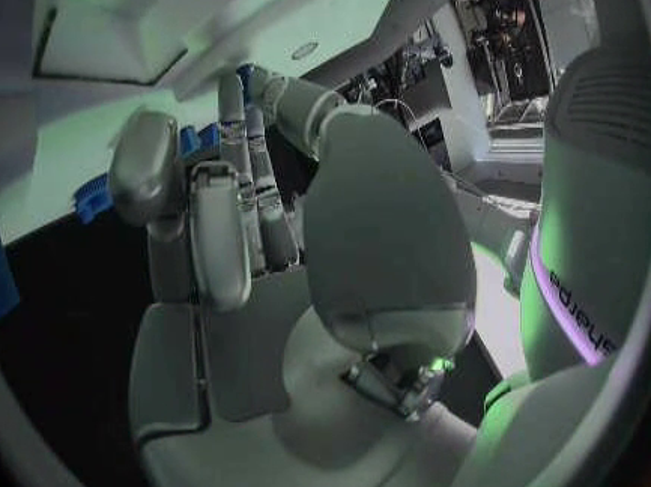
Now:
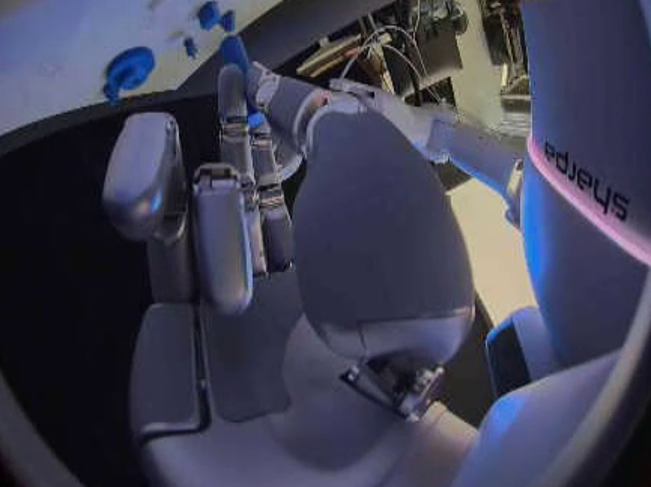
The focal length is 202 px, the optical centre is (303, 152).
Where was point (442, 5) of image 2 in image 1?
[430, 47]
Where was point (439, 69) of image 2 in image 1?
[428, 112]
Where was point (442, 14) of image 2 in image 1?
[430, 55]
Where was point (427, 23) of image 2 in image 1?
[416, 66]
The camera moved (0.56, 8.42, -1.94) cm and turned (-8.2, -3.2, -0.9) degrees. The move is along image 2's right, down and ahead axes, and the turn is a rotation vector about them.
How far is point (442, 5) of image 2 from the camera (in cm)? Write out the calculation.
Same point in image 1: (430, 47)
Lens distortion: too large to triangulate
Depth ≈ 111.2 cm
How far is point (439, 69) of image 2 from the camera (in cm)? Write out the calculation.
Same point in image 1: (428, 112)
Lens distortion: too large to triangulate
Depth ≈ 126.1 cm
